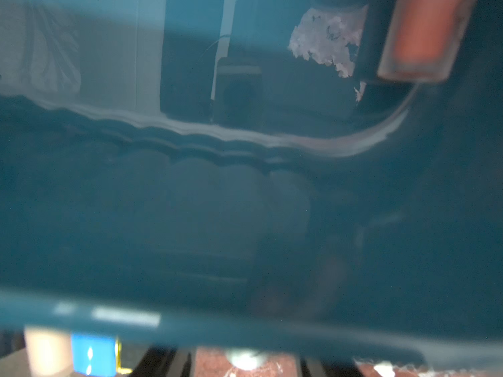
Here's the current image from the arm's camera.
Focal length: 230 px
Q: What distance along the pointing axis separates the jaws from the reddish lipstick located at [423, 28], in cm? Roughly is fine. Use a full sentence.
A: The fingertips would draw level with the reddish lipstick located at [423, 28] after a forward move of 1 cm.
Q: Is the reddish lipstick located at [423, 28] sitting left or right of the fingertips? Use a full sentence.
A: The side of the gripper that the reddish lipstick located at [423, 28] is on is the right.
